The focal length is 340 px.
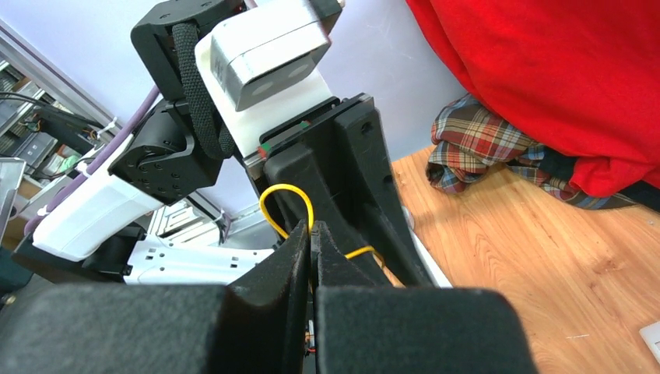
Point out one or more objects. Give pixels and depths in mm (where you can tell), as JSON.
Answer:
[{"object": "plaid cloth", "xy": [482, 156], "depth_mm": 498}, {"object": "yellow cable", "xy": [286, 187]}]

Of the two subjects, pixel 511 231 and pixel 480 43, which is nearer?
pixel 480 43

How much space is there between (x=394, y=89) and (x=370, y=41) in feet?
0.344

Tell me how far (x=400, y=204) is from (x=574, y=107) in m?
0.373

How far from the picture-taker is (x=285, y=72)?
0.472 ft

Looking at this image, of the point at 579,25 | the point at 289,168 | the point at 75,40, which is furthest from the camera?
the point at 75,40

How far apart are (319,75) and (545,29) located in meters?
0.390

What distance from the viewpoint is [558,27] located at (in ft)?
1.349

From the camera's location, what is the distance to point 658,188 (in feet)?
1.389

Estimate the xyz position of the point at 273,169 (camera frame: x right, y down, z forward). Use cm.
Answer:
(-2.5, -0.7, 15.4)

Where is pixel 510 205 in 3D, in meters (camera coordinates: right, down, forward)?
(0.283, 0.031, 0.513)

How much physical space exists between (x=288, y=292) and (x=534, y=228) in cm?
50.6

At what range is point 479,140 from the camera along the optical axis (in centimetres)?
49.5

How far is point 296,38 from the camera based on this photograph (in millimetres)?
129

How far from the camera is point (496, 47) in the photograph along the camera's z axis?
1.416 ft

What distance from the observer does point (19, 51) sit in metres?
0.477

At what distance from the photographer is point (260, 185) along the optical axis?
0.173 m

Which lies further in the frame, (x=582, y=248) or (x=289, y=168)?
(x=582, y=248)
